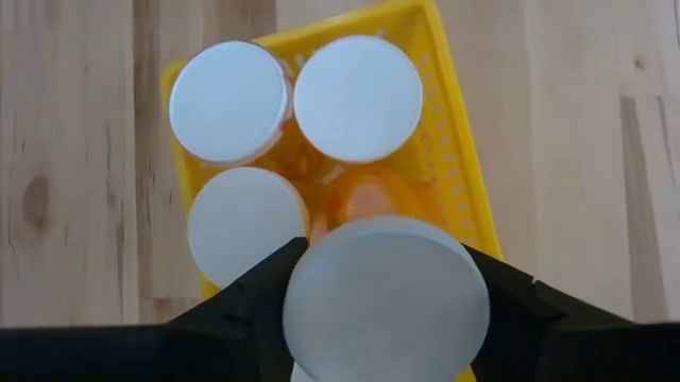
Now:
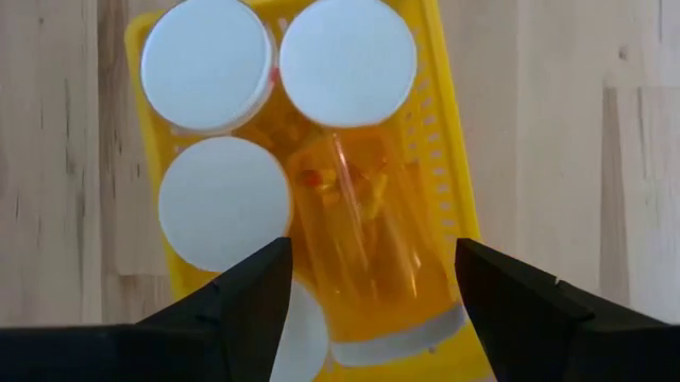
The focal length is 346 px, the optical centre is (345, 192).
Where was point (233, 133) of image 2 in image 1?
[251, 163]
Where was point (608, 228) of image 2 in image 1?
[636, 241]
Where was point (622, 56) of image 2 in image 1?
[638, 65]
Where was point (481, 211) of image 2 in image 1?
[500, 227]
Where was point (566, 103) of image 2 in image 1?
[582, 115]
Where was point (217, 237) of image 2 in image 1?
[239, 262]
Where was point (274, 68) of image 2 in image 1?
[289, 106]
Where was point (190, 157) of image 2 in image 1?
[214, 189]
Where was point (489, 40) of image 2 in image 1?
[498, 59]
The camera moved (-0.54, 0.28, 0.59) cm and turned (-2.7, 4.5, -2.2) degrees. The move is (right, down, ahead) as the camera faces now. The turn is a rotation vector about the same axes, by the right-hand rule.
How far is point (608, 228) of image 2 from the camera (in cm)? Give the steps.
Same point in image 1: (636, 241)
Lens distortion: small
Without the rotation = (636, 241) rotated by (2.7, -4.5, 2.2) degrees = (589, 232)
Parallax in x = 589 - 608 = -19 px
Pixels from centre = 589 - 345 = 244 px
Depth = (focal length * move right - pixels from centre * move ahead) / parallax = (346 * (-0.54) - 244 * 0.59) / (-19) = (-186.84 - 143.96) / (-19) = -330.8 / (-19) = 17.4 cm
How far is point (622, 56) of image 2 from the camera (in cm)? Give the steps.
Same point in image 1: (638, 65)
Lens distortion: small
Without the rotation = (638, 65) rotated by (2.7, -4.5, 2.2) degrees = (603, 65)
Parallax in x = 603 - 622 = -19 px
Pixels from centre = 603 - 345 = 258 px
Depth = (focal length * move right - pixels from centre * move ahead) / parallax = (346 * (-0.54) - 258 * 0.59) / (-19) = (-186.84 - 152.22) / (-19) = -339.06 / (-19) = 17.8 cm
